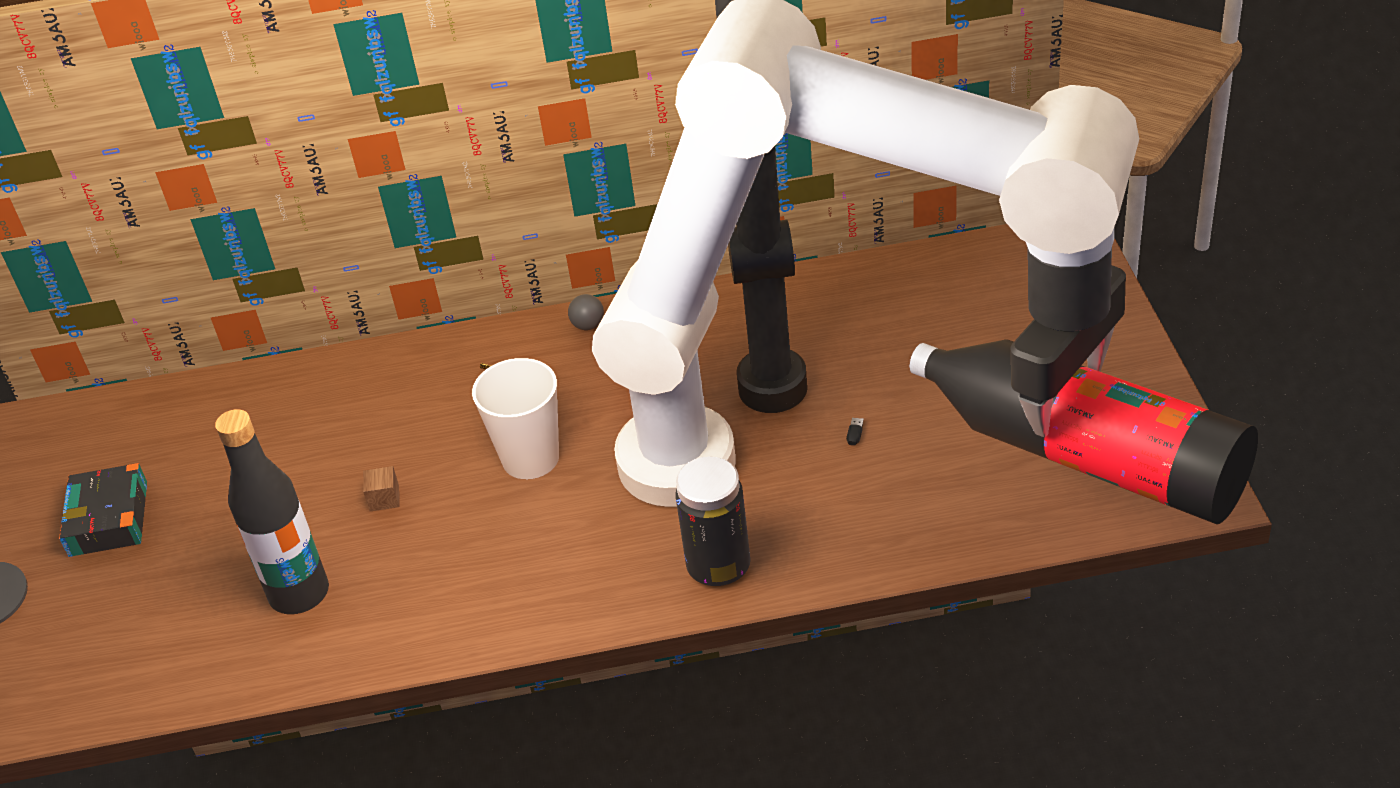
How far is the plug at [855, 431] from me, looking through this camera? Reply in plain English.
The depth of the plug at [855, 431] is 5.8 ft.
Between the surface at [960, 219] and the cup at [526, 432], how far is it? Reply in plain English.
The real-world distance between the cup at [526, 432] and the surface at [960, 219] is approximately 2.5 ft.
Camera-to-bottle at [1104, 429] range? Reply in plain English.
The camera is separated from the bottle at [1104, 429] by 4.9 ft.
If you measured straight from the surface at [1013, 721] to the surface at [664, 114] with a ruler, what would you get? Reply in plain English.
A string stretched from the surface at [1013, 721] to the surface at [664, 114] would measure 3.7 ft.
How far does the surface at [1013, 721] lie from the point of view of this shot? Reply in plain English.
The range from the camera to the surface at [1013, 721] is 8.6 ft.
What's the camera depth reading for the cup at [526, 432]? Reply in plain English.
Relative to the camera, the cup at [526, 432] sits at a depth of 5.7 ft.
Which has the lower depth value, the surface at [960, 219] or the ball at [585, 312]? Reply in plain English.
Between the surface at [960, 219] and the ball at [585, 312], the one closer to the camera is the ball at [585, 312].
